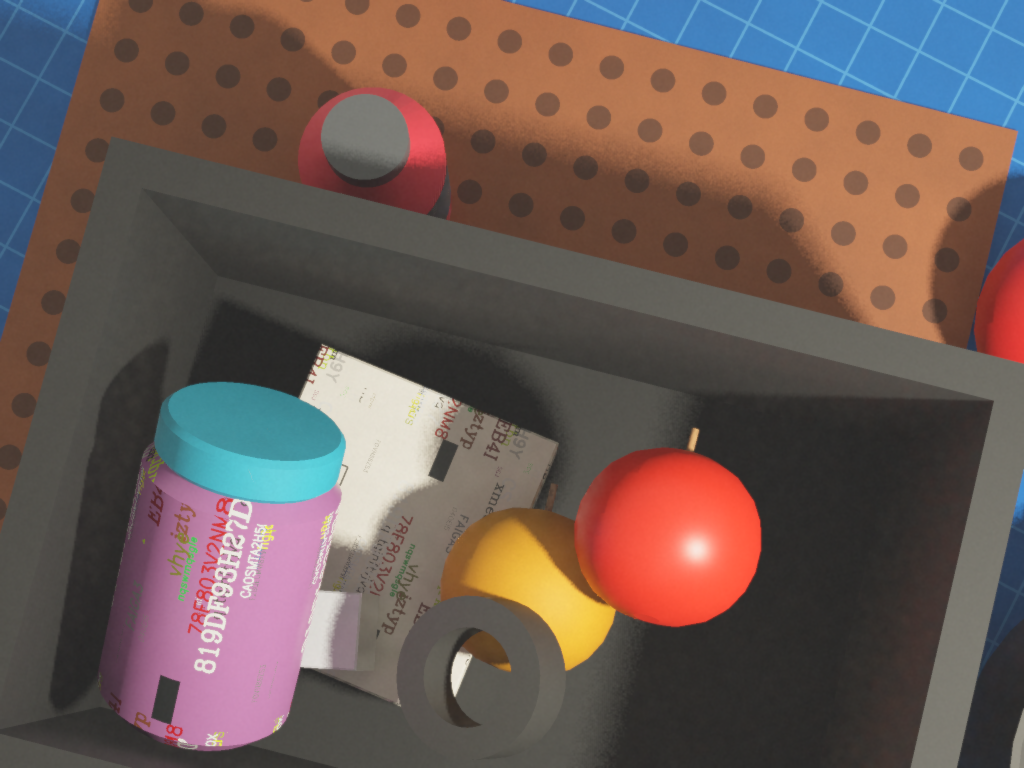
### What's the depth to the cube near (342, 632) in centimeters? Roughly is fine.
70 cm

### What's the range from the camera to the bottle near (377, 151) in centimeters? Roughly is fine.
70 cm

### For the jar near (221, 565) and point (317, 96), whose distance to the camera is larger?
Point (317, 96)

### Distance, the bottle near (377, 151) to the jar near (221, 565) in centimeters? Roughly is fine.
16 cm

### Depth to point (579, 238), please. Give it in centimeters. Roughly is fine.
81 cm

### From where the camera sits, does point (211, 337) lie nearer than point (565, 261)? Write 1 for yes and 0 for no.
0

